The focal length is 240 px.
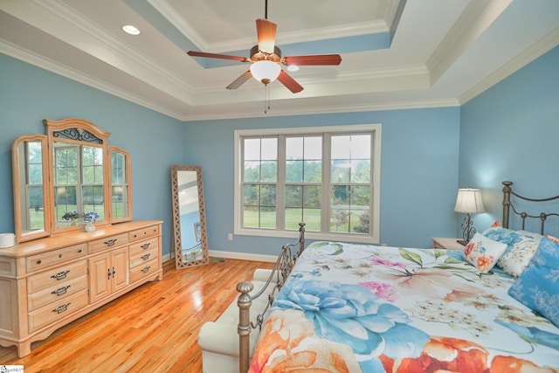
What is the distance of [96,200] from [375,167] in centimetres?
387

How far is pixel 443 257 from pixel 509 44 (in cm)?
194

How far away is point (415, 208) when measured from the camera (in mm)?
3629

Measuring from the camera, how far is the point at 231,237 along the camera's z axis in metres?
4.34

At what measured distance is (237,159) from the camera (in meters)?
4.29

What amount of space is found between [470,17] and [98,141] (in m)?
4.09

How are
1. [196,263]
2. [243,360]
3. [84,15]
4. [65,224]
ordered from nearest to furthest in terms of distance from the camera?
[243,360] → [84,15] → [65,224] → [196,263]

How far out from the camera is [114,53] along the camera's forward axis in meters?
2.54

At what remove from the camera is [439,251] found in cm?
232

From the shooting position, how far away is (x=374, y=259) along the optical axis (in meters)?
2.13

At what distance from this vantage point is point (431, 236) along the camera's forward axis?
358 cm

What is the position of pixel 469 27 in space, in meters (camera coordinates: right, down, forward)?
(1.68, -1.41, 2.10)

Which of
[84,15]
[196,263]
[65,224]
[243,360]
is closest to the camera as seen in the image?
[243,360]

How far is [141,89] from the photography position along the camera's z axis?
3.19 m

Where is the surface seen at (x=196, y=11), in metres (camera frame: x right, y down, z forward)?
(-0.84, -1.75, 2.38)

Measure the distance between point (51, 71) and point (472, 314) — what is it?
4.08m

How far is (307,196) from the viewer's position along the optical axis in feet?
13.5

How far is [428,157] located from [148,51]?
13.1 ft

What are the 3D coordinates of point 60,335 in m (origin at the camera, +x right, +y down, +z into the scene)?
(-2.00, 1.36, 2.17)

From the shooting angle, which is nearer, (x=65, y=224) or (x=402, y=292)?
(x=402, y=292)

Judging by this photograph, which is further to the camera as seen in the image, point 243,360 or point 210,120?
point 210,120

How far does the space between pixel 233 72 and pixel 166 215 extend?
2.61 meters
